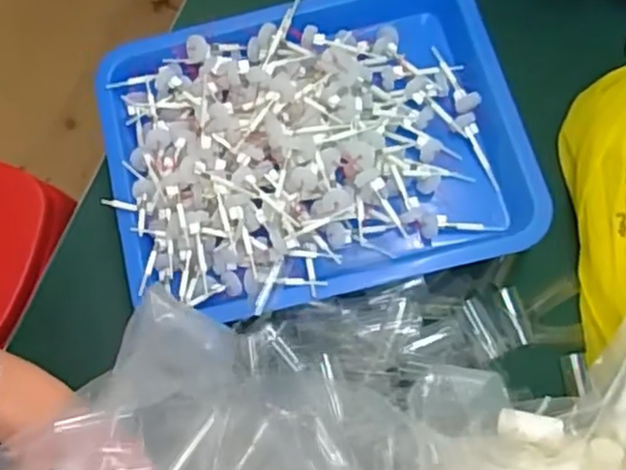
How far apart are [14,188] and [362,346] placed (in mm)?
631

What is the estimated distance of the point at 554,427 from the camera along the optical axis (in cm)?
49.7

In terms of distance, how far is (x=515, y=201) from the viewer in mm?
584

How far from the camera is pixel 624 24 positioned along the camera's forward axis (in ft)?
2.45

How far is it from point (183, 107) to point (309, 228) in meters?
0.16

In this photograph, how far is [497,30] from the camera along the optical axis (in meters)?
0.82

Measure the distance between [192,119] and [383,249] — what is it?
195 millimetres

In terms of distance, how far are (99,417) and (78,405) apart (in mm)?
15

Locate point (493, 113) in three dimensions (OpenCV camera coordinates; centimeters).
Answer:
(14.6, -9.9, 60.3)

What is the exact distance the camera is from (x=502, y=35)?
0.82 m

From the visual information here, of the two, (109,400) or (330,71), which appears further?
(330,71)

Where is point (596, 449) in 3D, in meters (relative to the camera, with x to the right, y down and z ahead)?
(0.183, 0.140, 0.475)

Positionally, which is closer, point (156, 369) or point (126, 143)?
point (156, 369)

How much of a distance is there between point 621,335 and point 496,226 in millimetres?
126

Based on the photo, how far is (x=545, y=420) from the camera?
19.88 inches

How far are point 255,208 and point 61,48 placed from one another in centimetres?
112.8

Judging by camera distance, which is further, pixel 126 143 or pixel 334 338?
pixel 126 143

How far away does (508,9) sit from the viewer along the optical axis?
79.3cm

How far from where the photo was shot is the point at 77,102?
1451 mm

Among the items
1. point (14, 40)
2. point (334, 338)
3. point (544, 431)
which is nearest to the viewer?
point (544, 431)

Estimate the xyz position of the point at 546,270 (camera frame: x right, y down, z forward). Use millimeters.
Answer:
(199, 31, 630)

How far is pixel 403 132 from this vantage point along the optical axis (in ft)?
2.00

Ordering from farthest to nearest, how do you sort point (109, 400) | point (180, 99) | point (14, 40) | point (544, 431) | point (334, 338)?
point (14, 40) > point (180, 99) > point (334, 338) > point (544, 431) > point (109, 400)
